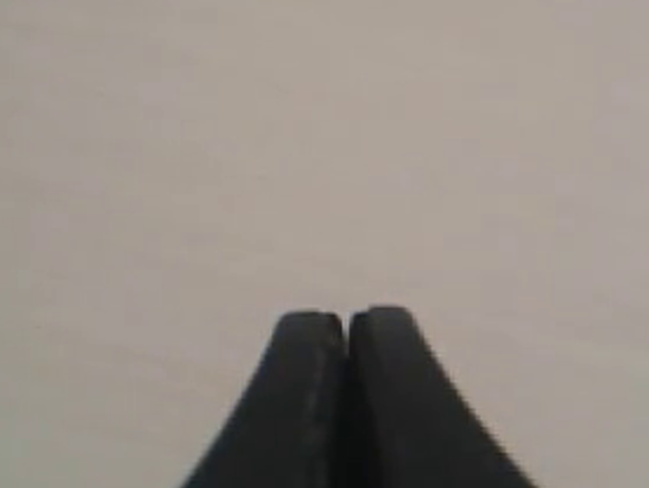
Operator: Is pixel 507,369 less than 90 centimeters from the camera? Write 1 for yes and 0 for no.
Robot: 1
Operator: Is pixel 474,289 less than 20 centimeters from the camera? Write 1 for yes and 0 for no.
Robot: 0
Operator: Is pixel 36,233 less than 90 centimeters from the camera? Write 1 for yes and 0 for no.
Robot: 1
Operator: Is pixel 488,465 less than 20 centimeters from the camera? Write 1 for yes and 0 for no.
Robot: 1
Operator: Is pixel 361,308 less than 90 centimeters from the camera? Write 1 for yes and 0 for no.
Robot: 1
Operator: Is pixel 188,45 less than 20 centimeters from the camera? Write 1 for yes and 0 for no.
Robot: 0
